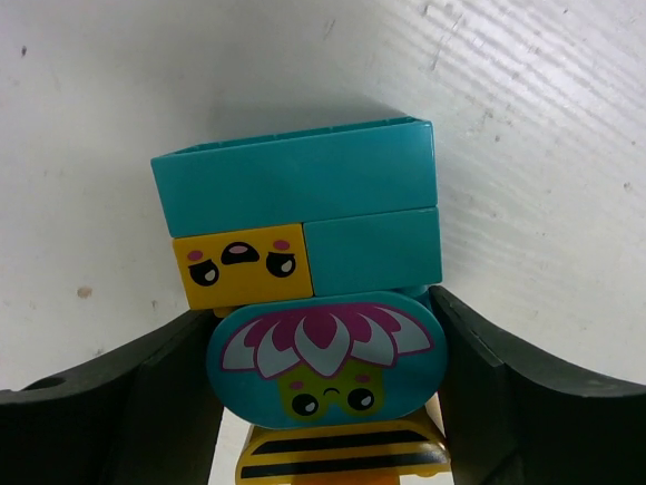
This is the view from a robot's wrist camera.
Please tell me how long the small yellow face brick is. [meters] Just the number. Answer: 0.032
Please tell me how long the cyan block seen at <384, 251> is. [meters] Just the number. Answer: 0.031
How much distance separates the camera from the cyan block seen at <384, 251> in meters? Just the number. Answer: 0.105
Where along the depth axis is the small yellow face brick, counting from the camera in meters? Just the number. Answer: 0.107
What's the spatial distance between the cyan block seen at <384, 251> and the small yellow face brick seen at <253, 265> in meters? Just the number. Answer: 0.032
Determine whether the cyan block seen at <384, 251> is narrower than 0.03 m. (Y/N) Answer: Y
